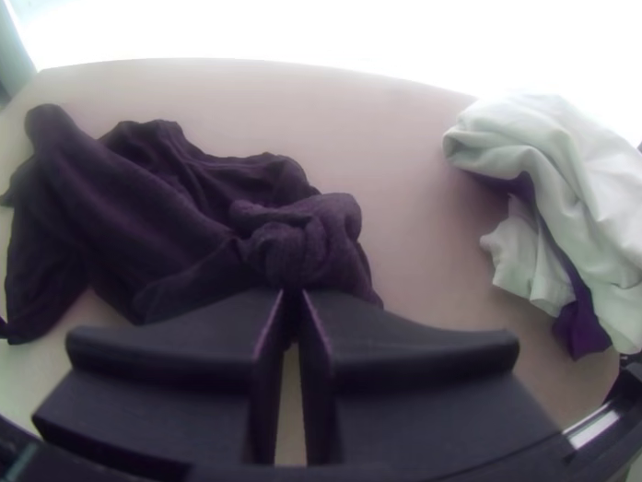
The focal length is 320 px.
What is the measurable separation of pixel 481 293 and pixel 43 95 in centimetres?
83.5

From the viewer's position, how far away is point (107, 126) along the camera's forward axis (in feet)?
1.187

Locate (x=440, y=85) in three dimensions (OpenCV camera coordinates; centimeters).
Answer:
(18.1, -22.1, 40.0)

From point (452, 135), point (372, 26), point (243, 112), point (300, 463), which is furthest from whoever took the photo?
point (372, 26)

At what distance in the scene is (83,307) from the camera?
0.226 metres

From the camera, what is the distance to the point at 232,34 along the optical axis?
0.510 metres

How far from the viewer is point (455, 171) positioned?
1.057ft

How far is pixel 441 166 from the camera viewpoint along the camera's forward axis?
32.6 centimetres

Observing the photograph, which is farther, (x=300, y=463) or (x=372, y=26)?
(x=372, y=26)

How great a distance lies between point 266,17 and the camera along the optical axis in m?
0.482

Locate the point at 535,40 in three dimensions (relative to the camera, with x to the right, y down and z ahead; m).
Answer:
(0.401, -0.339, 0.383)

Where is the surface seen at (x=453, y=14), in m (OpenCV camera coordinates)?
(0.242, -0.379, 0.408)

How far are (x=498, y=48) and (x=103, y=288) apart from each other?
67.4 centimetres

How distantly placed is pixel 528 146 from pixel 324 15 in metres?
0.443

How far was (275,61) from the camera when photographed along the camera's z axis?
42.4cm

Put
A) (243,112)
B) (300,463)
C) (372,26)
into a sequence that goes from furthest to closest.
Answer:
(372,26), (243,112), (300,463)

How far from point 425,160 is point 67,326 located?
41.0 cm

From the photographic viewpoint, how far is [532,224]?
0.247 meters

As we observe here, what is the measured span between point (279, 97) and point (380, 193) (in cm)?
19.2

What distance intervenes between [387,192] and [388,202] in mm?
12

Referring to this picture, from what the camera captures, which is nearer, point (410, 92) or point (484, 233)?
point (484, 233)

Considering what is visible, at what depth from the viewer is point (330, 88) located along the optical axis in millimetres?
389
